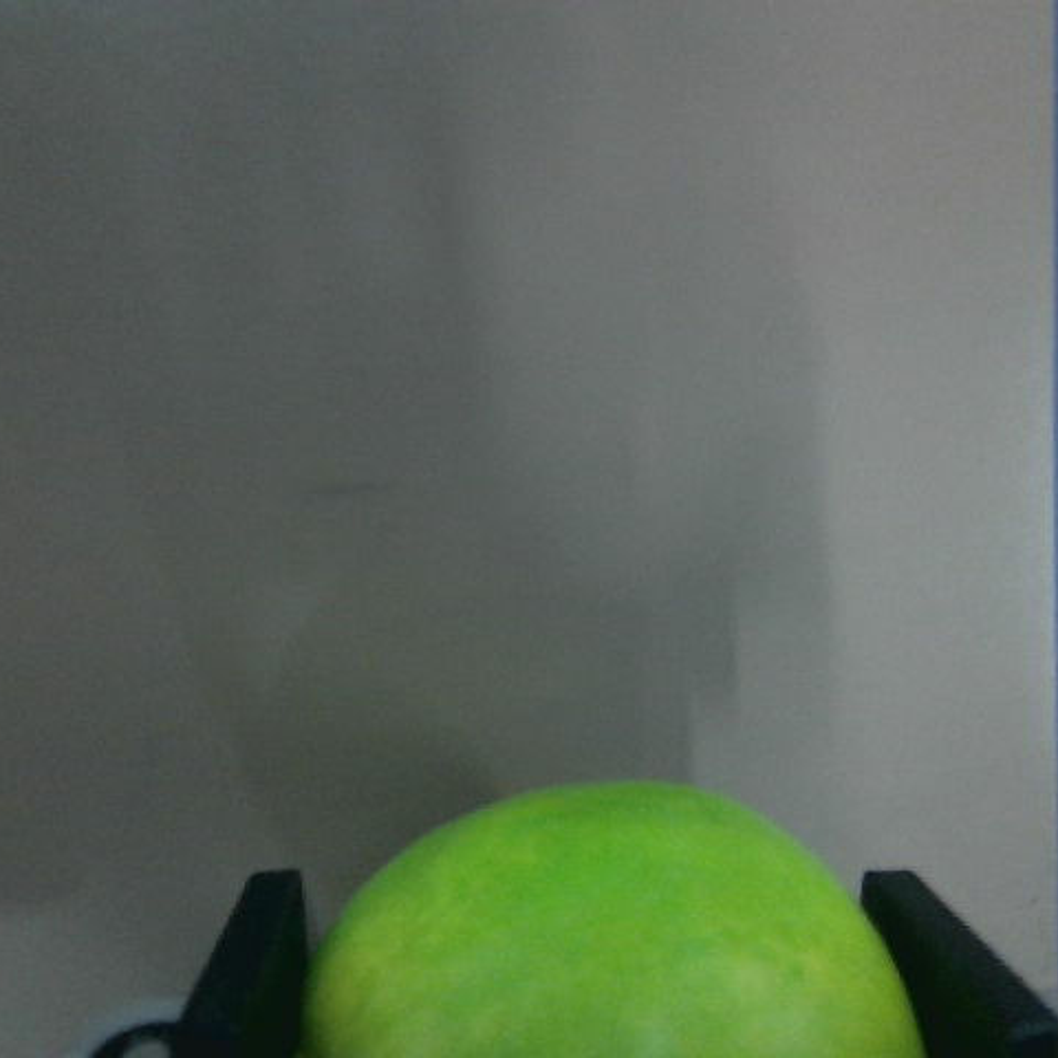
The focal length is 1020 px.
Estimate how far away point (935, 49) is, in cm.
18.0
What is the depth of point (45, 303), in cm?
14.0
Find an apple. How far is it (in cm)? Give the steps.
Pixel: (589, 920)
Edges: (340, 919), (865, 919)
Span in the image = 865 − 340 = 525 px
Physical span ≈ 6.9 cm
Distance = focal length × physical span ÷ span in the image = 1020 × 6.9 ÷ 525 = 13.4 cm
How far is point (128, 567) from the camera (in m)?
0.15
